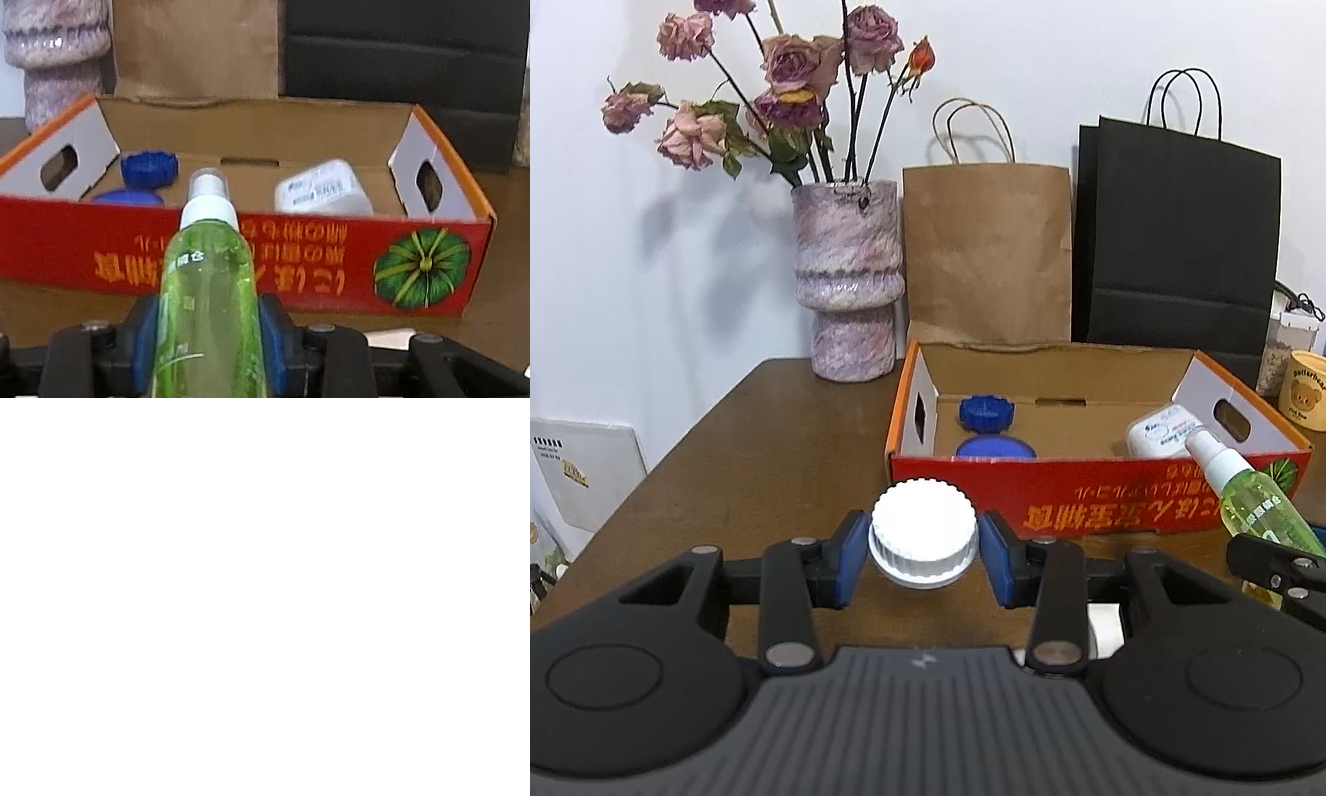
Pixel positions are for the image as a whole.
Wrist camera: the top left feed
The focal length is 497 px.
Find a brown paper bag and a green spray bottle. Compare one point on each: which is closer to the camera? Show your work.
Brown paper bag: at (198, 7), depth ≈ 53.0 cm
Green spray bottle: at (208, 320), depth ≈ 12.4 cm
Comparison: 12.4 < 53.0
Closer: green spray bottle
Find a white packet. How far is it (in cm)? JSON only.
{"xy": [325, 197], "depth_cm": 32.1}
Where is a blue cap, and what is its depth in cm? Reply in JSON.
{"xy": [148, 168], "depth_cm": 45.1}
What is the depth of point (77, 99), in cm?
58.2
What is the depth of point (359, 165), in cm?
48.5
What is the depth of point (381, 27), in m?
0.454
